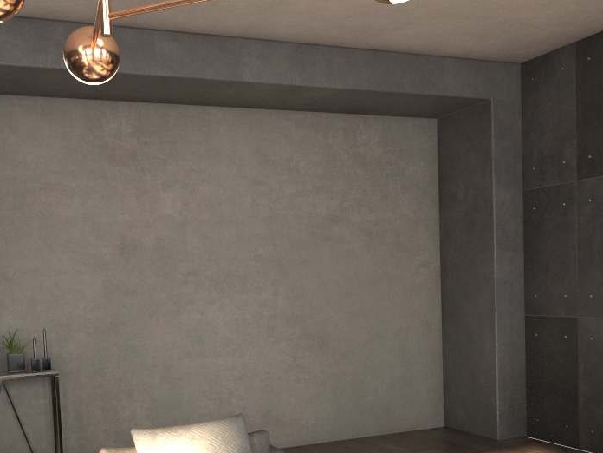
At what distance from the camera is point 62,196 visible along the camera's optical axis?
558cm

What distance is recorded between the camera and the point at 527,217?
637 cm

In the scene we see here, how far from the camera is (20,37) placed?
4842mm

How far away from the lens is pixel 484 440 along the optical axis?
620 centimetres

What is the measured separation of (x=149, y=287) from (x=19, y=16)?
205cm

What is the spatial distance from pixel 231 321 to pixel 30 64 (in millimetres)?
2389

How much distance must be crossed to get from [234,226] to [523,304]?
2467 mm

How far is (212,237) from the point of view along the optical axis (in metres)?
6.04

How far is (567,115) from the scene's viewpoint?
6.02 metres

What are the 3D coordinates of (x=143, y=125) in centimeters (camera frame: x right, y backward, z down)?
(-119, -588, -75)

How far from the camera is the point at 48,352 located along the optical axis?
5432 mm

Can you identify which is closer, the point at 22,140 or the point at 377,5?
the point at 377,5

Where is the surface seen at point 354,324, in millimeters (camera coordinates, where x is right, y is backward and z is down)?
(457, -6521, 832)

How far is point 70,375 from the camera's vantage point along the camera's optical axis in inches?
216

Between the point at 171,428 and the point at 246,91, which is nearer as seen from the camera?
the point at 171,428

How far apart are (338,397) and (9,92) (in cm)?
347

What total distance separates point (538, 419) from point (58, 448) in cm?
379

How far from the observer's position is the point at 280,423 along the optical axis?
6.15m

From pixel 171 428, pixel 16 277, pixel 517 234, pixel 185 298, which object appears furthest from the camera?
pixel 517 234

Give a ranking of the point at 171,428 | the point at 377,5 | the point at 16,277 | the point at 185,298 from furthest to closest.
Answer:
the point at 185,298 > the point at 16,277 > the point at 377,5 > the point at 171,428

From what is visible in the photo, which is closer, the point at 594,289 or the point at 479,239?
the point at 594,289

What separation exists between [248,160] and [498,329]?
2444 millimetres

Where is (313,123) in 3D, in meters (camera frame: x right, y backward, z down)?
(0.09, -6.49, -0.83)
